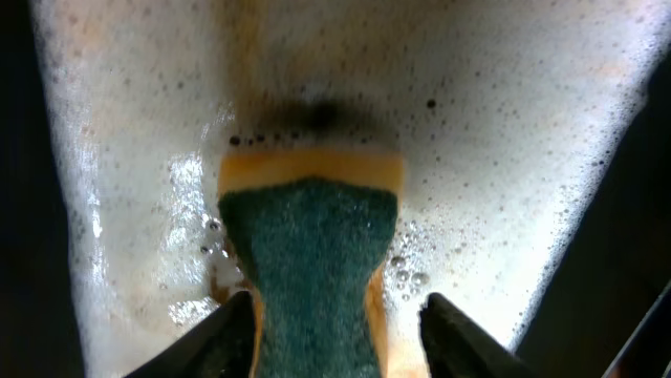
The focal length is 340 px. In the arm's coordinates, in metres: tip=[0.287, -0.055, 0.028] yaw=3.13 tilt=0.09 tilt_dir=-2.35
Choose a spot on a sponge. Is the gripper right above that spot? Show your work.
Sponge: at (308, 201)
Going straight down, the gripper lands at: (333, 310)
Error right in the picture ≈ -0.006 m
Error up in the picture ≈ 0.031 m
Picture right, in the arm's axes = (cos(yaw), sin(yaw)) = (cos(3.13), sin(3.13)) = (-1.000, 0.012)
Picture up, in the arm's axes = (-sin(yaw), cos(yaw)) = (-0.012, -1.000)
Move = error right × picture right + error up × picture up = -0.006 × (-1.000, 0.012) + 0.031 × (-0.012, -1.000) = (0.006, -0.031) m
New position = tip + move = (0.287, -0.055) + (0.006, -0.031) = (0.293, -0.086) m
Distance to move = √(0.006² + (-0.031)²) = 0.032 m
Lined up (within 0.02 m)? 0.032 ≥ 0.02, so no
